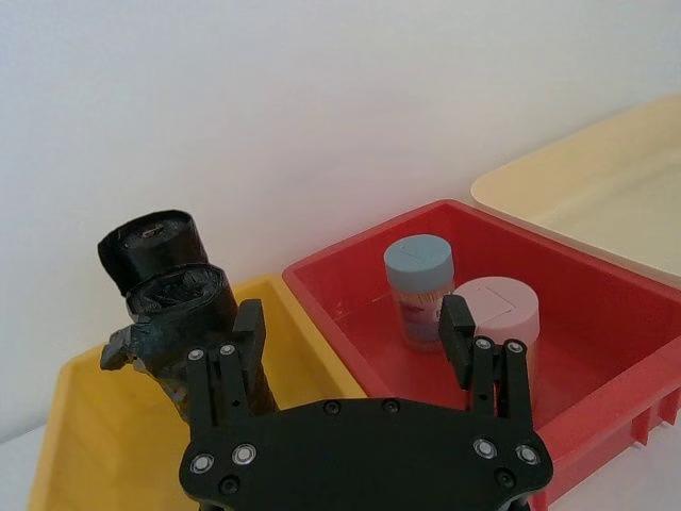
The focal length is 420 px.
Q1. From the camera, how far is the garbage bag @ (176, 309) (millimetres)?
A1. Relative to the camera, the garbage bag @ (176, 309) sits at a depth of 160 millimetres.

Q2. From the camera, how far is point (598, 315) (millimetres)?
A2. Relative to the camera, point (598, 315) sits at a depth of 272 millimetres.

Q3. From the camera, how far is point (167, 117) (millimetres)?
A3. Relative to the camera, point (167, 117) sits at a depth of 310 millimetres.

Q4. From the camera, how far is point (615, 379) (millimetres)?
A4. Relative to the camera, point (615, 379) sits at a depth of 191 millimetres.

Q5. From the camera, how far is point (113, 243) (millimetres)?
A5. Relative to the camera, point (113, 243) sits at a depth of 225 millimetres.

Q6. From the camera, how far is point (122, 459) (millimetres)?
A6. Relative to the camera, point (122, 459) sits at a depth of 298 millimetres.

